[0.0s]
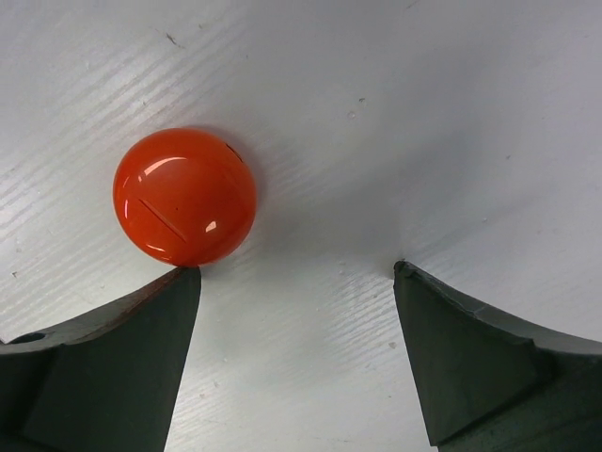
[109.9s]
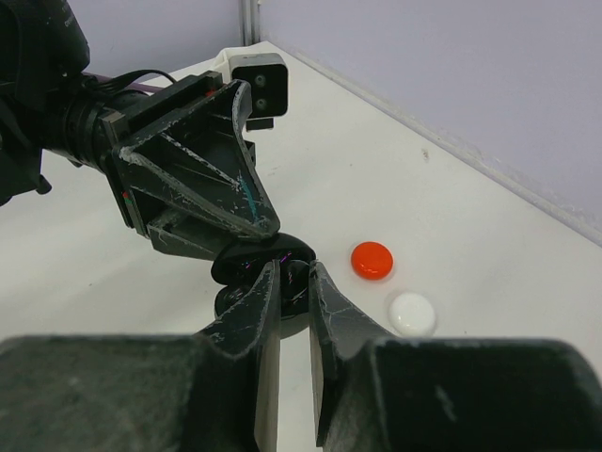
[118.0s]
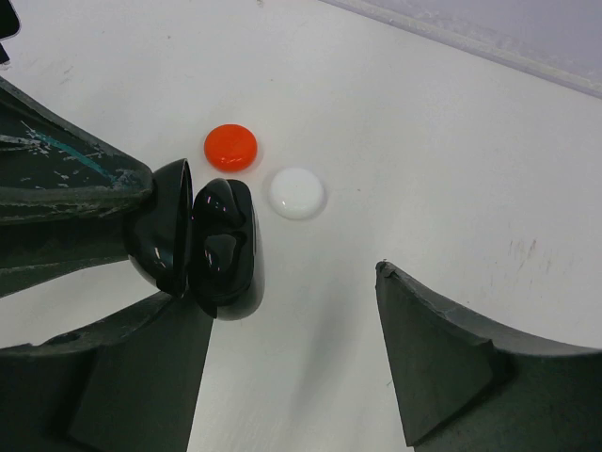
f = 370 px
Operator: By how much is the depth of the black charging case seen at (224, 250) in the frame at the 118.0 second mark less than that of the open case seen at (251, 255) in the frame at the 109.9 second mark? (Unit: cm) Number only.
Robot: 5.5
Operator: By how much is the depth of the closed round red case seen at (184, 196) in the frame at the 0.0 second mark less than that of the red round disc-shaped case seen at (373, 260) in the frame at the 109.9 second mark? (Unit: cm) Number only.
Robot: 30.3
